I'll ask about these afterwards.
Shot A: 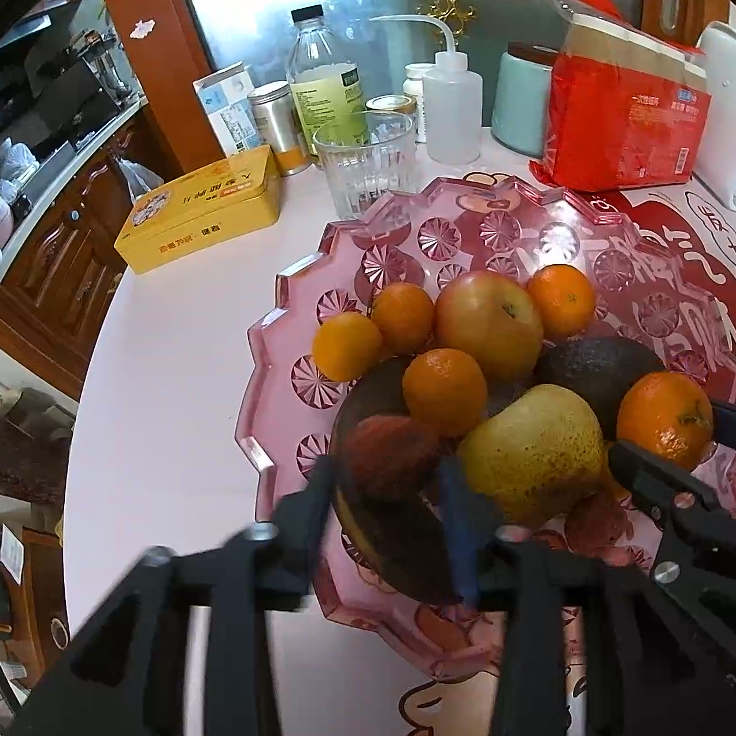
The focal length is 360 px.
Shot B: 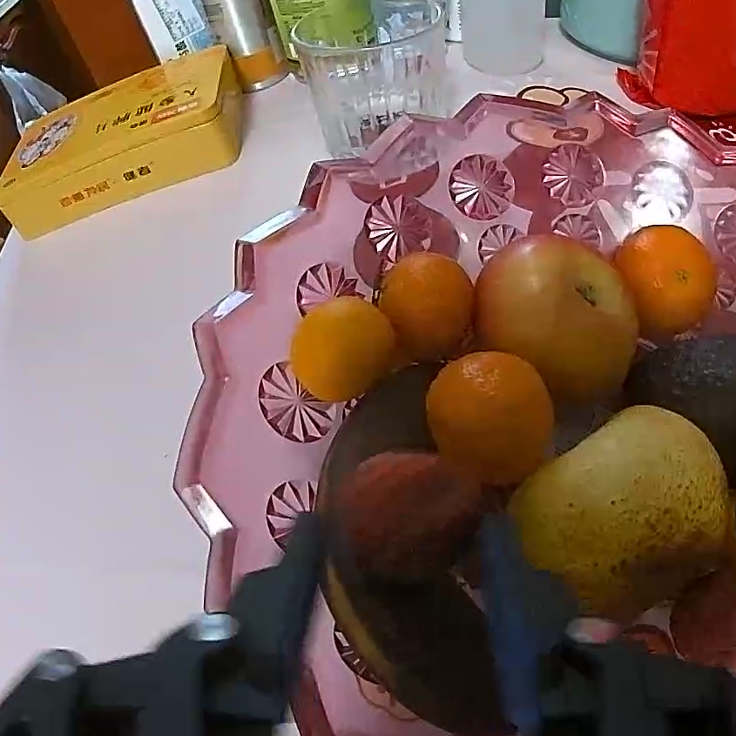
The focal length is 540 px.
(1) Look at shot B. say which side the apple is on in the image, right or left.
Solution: Right
